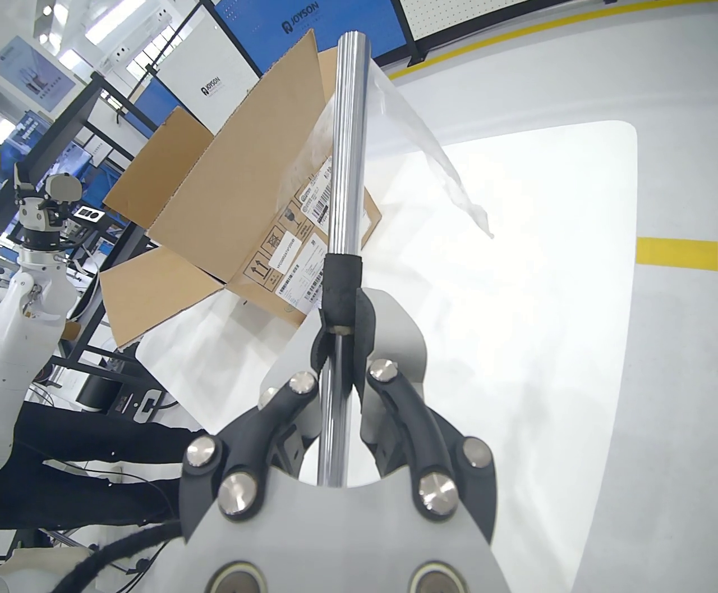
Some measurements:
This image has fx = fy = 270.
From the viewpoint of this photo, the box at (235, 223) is 30.1 centimetres away.
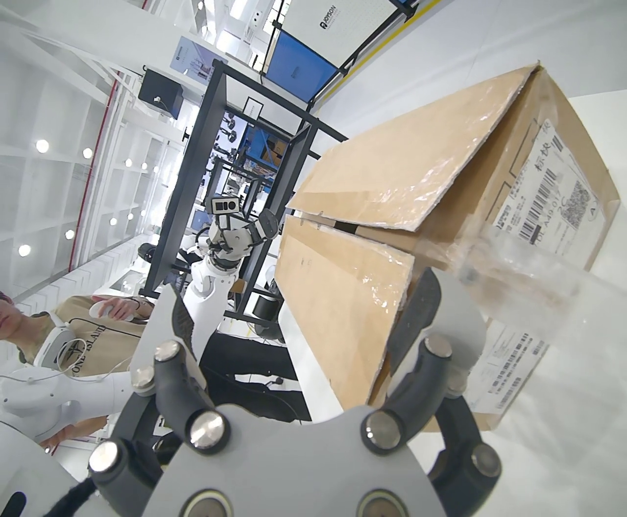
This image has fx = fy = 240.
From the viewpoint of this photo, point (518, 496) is 17.7 centimetres away.
